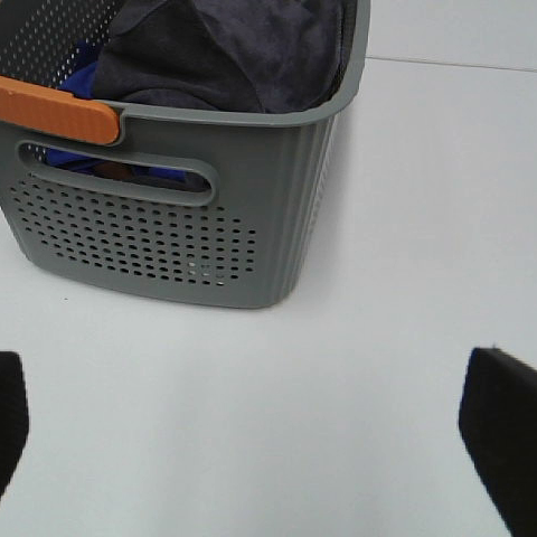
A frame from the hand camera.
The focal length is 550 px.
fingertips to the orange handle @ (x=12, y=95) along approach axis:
20 centimetres
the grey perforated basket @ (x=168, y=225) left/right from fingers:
5 centimetres left
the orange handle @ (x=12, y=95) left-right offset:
12 centimetres left
